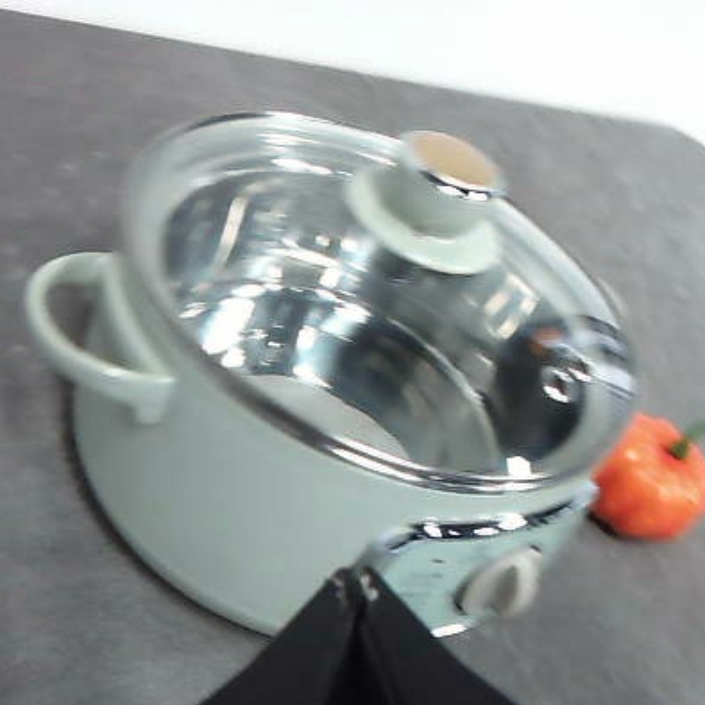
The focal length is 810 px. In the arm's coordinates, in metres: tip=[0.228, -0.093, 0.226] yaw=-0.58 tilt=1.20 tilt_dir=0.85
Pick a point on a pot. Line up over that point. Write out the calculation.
Pot: at (339, 365)
Spot straight below the gripper: below the image
Error right in the image ≈ 0.056 m
Error up in the image ≈ 0.303 m
Image right, in the arm's axes = (cos(yaw), sin(yaw)) = (cos(-0.58), sin(-0.58)) = (0.836, -0.548)
Image up, in the arm's axes = (-sin(yaw), cos(yaw)) = (0.548, 0.836)
Move = error right × image right + error up × image up = 0.056 × (0.836, -0.548) + 0.303 × (0.548, 0.836) = (0.213, 0.223) m
Target = tip + move = (0.228, -0.093) + (0.213, 0.223) = (0.441, 0.130) m
Distance to move = √(0.213² + 0.223²) = 0.308 m
Lined up before moving (within 0.02 m)? 0.308 ≥ 0.02, so no
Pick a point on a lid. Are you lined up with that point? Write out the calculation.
Lid: at (324, 305)
Spot straight below the gripper: below the image
Error right in the image ≈ 0.036 m
Error up in the image ≈ 0.310 m
Image right, in the arm's axes = (cos(yaw), sin(yaw)) = (cos(-0.58), sin(-0.58)) = (0.836, -0.548)
Image up, in the arm's axes = (-sin(yaw), cos(yaw)) = (0.548, 0.836)
Move = error right × image right + error up × image up = 0.036 × (0.836, -0.548) + 0.310 × (0.548, 0.836) = (0.200, 0.239) m
Target = tip + move = (0.228, -0.093) + (0.200, 0.239) = (0.428, 0.146) m
Distance to move = √(0.200² + 0.239²) = 0.312 m
Lined up (within 0.02 m)? 0.312 ≥ 0.02, so no
